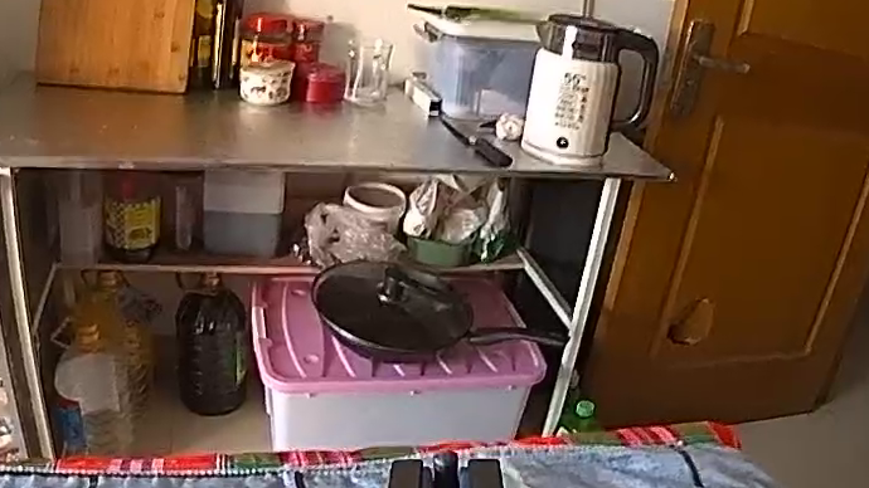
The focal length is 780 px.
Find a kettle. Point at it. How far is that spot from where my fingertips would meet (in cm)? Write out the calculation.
Where the fingertips would meet: pixel (449, 483), depth: about 13.1 cm
Kettle: pixel (574, 84), depth: about 123.1 cm
Forward = object depth - fingertip depth = 123.1 - 13.1 = 110.0 cm
Right of the fingertips: about 20.3 cm
Down from the fingertips: about -35.8 cm
Total distance = sqrt(forward^2 + right^2 + down^2) = sqrt(110.0^2 + 20.3^2 + (-35.8)^2) = 117.4 cm
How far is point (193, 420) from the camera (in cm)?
161.9
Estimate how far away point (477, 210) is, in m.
1.64
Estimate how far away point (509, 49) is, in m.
1.38
